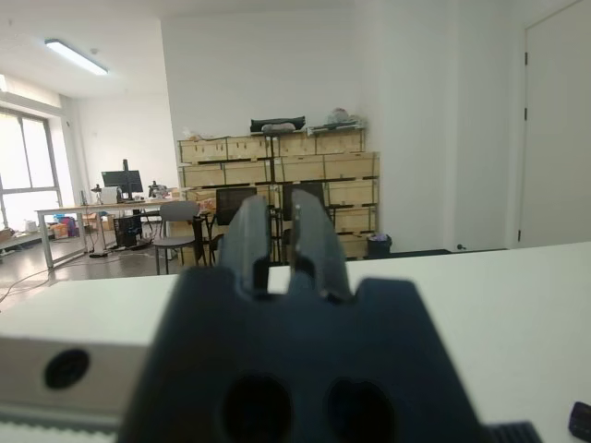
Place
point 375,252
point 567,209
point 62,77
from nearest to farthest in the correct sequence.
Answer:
point 567,209, point 375,252, point 62,77

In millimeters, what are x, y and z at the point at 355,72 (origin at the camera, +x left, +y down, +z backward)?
(-799, -1587, -2871)

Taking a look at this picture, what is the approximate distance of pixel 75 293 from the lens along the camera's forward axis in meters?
0.608

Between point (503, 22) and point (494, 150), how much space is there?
105.6cm

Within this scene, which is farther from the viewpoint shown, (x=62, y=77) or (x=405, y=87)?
(x=62, y=77)

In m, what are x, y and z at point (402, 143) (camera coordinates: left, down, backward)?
(-1.128, -0.728, -2.501)

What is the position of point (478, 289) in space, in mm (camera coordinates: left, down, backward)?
(-378, 126, -513)

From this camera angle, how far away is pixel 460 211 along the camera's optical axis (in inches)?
96.83

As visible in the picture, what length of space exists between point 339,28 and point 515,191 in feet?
7.502

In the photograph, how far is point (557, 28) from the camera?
68.19 inches

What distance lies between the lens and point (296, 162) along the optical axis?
2786 mm

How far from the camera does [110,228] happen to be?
463.9cm

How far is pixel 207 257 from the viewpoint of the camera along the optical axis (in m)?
2.561

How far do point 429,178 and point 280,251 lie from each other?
1587mm

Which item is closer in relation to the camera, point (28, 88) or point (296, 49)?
point (296, 49)

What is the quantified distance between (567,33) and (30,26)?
4.707 meters

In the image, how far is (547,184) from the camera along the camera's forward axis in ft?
6.554

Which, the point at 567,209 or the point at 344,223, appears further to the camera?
the point at 344,223

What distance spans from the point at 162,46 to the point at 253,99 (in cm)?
112.9

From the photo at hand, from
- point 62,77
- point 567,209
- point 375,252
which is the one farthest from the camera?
point 62,77

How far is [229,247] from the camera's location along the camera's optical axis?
0.081 m

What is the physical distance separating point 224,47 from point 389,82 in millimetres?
1713

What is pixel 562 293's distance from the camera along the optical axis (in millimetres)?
460
